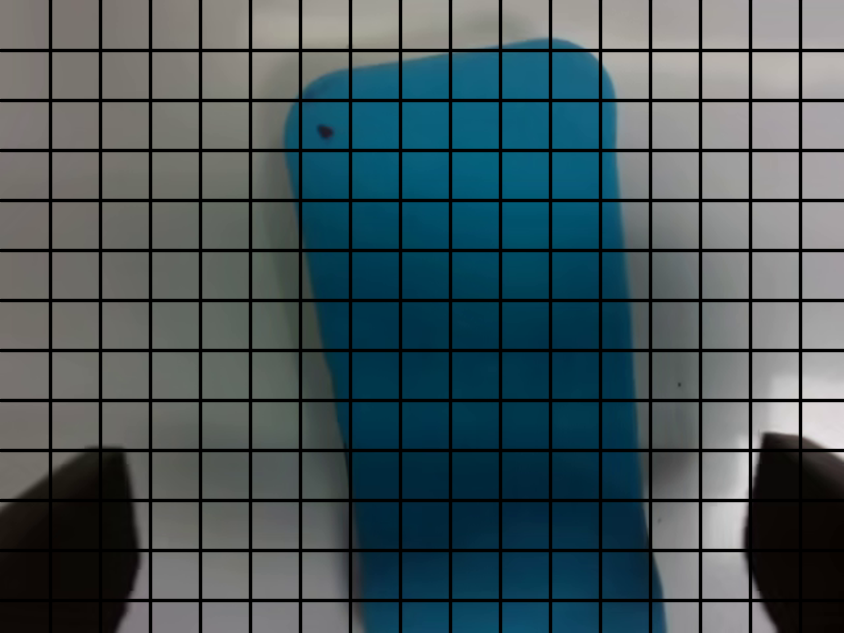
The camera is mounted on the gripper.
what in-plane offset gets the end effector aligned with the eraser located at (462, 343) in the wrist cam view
right 0.005 m and up 0.017 m

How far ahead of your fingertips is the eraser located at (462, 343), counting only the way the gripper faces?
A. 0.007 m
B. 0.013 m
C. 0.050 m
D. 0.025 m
D

